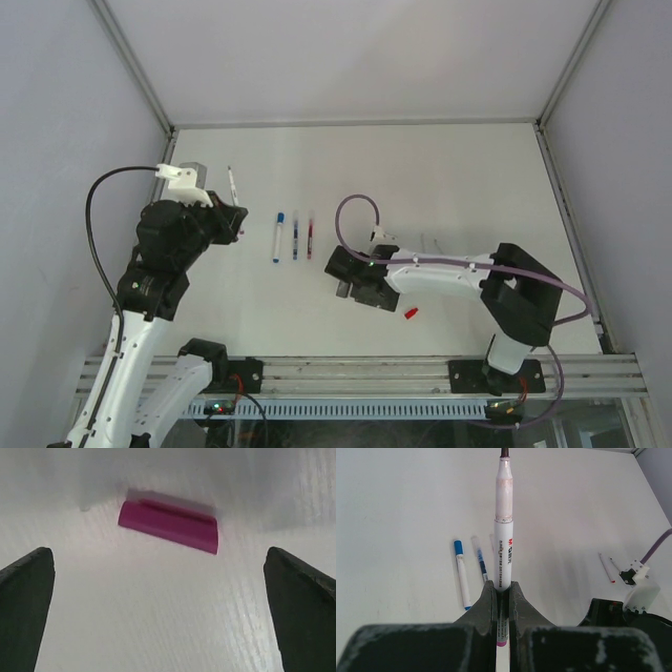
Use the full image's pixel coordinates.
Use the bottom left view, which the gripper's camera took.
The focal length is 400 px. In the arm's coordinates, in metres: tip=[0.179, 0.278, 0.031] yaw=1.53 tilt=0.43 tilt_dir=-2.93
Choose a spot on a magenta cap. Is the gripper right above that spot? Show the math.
Magenta cap: pixel (169, 524)
Spot straight below the gripper: (161, 536)
Offset right in the image ≈ 0.003 m
Offset up in the image ≈ 0.005 m
Image right, in the arm's axes = (cos(yaw), sin(yaw)) = (cos(1.53), sin(1.53)) = (0.041, 0.999)
Image up, in the arm's axes = (-sin(yaw), cos(yaw)) = (-0.999, 0.041)
Move = offset right × image right + offset up × image up = 0.003 × (0.041, 0.999) + 0.005 × (-0.999, 0.041) = (-0.005, 0.003) m
Target = tip + move = (0.179, 0.278) + (-0.005, 0.003) = (0.174, 0.281) m
Length of the move = √((-0.005)² + 0.003²) = 0.006 m
Lined up (within 0.02 m)? 0.006 < 0.02, so yes
